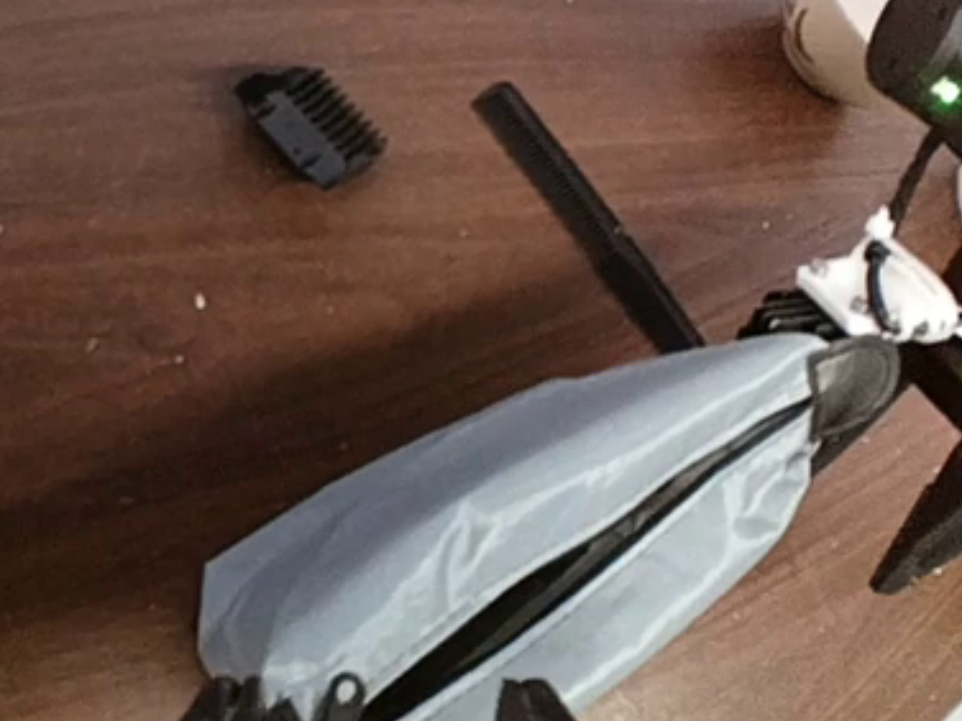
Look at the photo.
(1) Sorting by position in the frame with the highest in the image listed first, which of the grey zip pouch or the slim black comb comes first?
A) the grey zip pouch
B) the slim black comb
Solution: B
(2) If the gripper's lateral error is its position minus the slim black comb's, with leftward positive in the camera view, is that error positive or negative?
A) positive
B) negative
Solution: A
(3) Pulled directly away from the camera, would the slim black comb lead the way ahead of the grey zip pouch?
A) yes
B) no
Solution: A
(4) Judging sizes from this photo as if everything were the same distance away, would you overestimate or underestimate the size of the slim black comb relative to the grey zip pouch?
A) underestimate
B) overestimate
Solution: A
